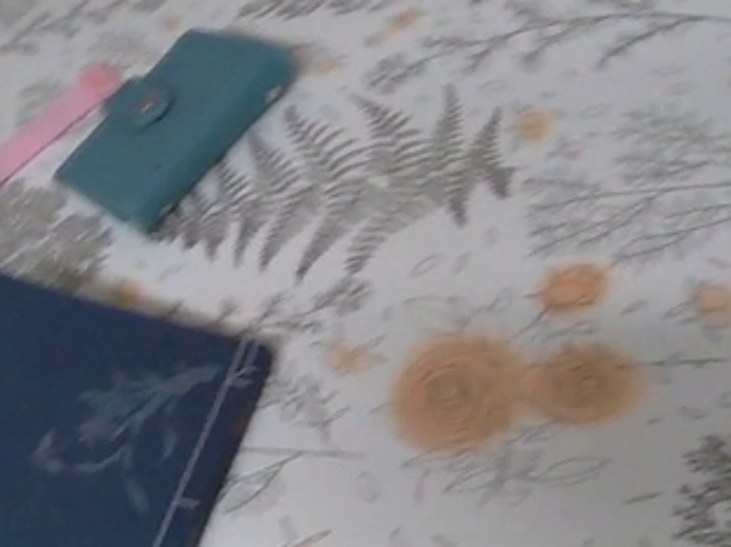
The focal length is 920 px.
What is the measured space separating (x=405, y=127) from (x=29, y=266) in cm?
18.2

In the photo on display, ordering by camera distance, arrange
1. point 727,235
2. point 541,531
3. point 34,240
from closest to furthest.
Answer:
point 541,531
point 727,235
point 34,240

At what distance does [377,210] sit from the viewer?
1.237 ft

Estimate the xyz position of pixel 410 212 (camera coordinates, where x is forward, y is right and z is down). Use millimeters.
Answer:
(372, 17, -23)

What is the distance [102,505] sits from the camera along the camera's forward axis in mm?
310

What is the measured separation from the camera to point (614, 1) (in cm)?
41.0

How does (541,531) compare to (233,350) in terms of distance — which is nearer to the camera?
(541,531)

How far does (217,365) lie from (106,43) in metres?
0.243

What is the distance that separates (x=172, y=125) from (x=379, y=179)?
10.1cm

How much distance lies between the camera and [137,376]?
338mm

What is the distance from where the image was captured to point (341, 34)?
44.9cm

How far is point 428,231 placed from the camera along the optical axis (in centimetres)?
36.3

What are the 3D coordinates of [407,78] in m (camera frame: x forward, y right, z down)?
(0.417, 0.017, -0.084)

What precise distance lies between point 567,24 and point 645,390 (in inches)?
7.03

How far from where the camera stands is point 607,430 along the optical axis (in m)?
0.296

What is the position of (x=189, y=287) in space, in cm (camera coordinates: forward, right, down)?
(38.1, -7.4, 0.6)

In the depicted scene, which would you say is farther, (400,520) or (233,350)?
(233,350)

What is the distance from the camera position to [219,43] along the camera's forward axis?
443 mm

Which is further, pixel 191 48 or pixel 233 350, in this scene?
pixel 191 48

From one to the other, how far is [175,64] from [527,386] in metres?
0.240

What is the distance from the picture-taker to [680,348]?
307mm

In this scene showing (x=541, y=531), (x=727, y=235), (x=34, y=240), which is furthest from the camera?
(x=34, y=240)

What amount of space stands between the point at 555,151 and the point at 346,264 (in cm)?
9.1
